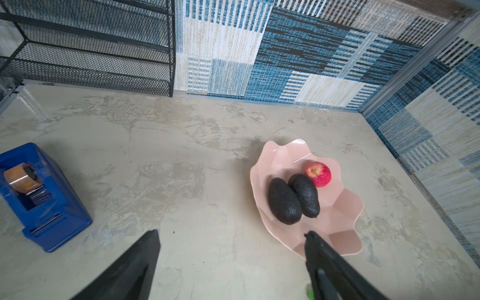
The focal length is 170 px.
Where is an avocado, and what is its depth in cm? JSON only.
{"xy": [284, 202], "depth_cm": 33.0}
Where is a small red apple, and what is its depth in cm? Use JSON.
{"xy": [317, 171], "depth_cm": 38.5}
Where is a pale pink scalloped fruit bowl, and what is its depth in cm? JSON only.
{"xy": [282, 160], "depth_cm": 42.9}
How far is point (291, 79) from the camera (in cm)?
57.5
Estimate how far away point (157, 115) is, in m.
0.460
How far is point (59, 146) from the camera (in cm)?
35.2
